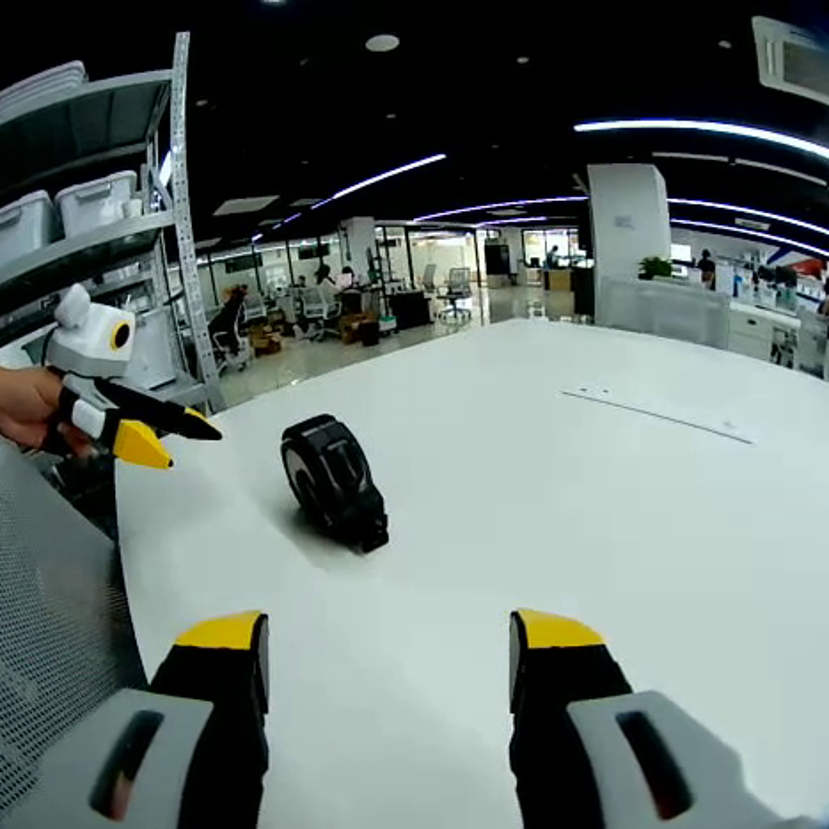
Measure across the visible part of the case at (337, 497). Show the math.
Real span: about 10.3 cm
Opposite edges: (306, 419), (357, 546)
Span in pixels = sqrt((357 - 306)^2 + (546 - 419)^2) = 137 px
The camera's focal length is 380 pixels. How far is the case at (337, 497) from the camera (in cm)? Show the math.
Distance = focal length * real span / span in pixels = 380 * 10.3 / 137 = 28.6 cm
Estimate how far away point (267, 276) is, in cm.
527.7
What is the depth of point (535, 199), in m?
4.639
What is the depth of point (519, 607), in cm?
20.2
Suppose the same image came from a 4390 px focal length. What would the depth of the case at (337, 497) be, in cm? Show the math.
Distance = focal length * real span / span in pixels = 4390 * 10.3 / 137 = 330.1 cm
